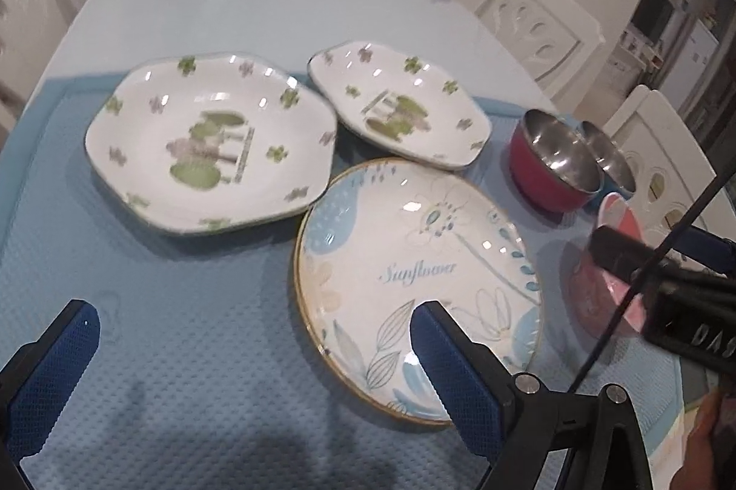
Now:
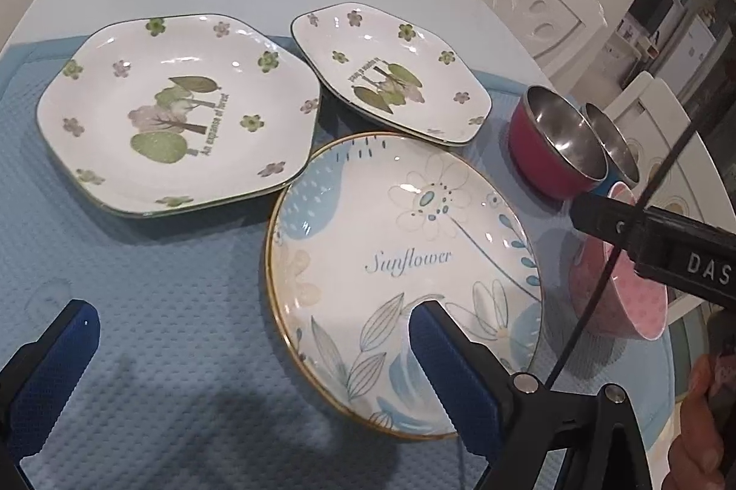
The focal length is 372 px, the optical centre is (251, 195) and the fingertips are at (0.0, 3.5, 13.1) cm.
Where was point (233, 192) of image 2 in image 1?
[264, 214]
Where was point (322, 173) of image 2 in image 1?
[340, 196]
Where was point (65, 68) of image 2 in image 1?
[108, 102]
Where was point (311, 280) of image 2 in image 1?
[333, 289]
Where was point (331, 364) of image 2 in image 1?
[352, 360]
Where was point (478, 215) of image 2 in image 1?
[480, 230]
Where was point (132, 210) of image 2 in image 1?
[176, 229]
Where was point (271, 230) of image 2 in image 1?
[298, 245]
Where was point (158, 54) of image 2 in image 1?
[190, 92]
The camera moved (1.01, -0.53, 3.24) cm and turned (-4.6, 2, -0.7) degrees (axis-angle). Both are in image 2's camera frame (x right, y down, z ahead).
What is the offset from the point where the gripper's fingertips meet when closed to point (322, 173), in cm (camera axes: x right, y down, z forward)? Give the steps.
Match in image 1: (340, 196)
Lens distortion: small
With the camera's turn undone = (340, 196) rotated by (4.6, -2, 0.7) degrees = (327, 167)
Disparity in y = 167 - 173 = -6 px, too small to triangulate
Estimated depth ~ 22.9 cm
Right of the camera = (x - centre x) * depth / focal length = (322 - 251) * 22.9 / 372 = 4.4 cm
Down from the camera = (y - centre y) * depth / focal length = (173 - 195) * 22.9 / 372 = -1.4 cm
From the fingertips = (right, down, depth) - fingertips = (4.4, -1.4, 22.9) - (0.0, 3.5, 13.1) = (4.4, -4.9, 9.8) cm
Would the fingertips close on that exact spot? no
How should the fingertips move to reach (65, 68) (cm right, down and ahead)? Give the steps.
Match in image 1: (108, 102)
Lens distortion: too large to triangulate
Estimated depth ~ 23.0 cm
Right of the camera ~ -13.2 cm
Down from the camera ~ -9.1 cm
From the fingertips = (right, down, depth) - fingertips = (-13.2, -9.1, 23.0) - (0.0, 3.5, 13.1) = (-13.2, -12.6, 9.9) cm
Would the fingertips close on that exact spot? no
